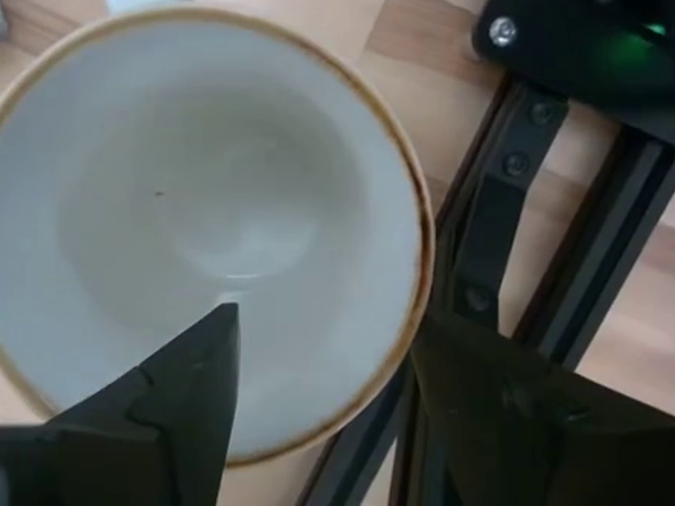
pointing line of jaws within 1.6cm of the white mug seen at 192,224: No.
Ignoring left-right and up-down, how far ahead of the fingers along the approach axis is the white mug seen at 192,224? 5.5cm.
